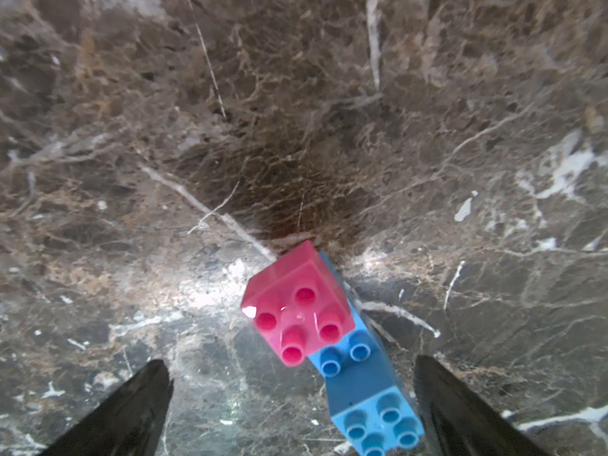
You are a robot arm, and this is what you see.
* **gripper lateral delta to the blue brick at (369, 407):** right: 3 centimeters
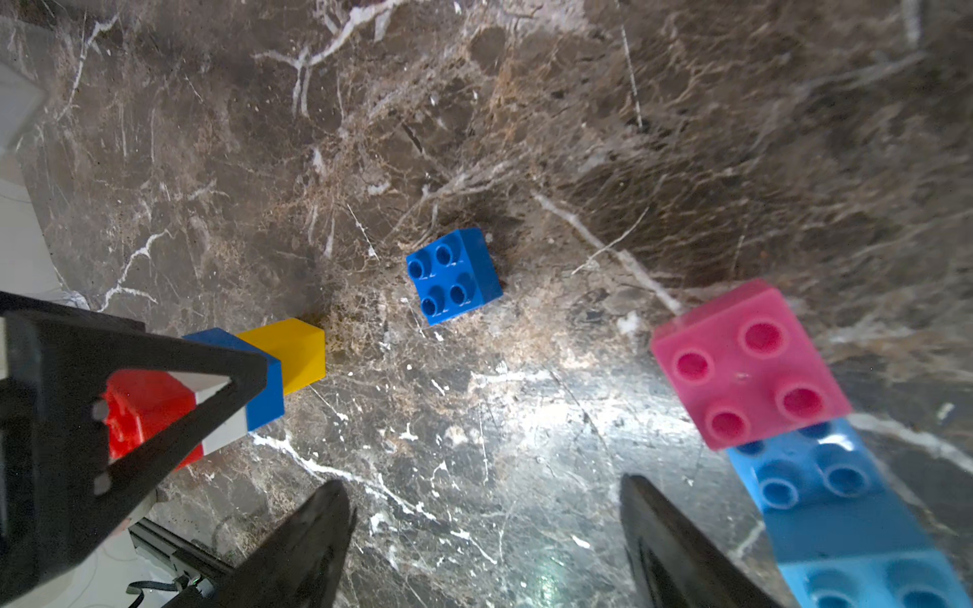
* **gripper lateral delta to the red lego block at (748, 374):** right: 7 centimeters
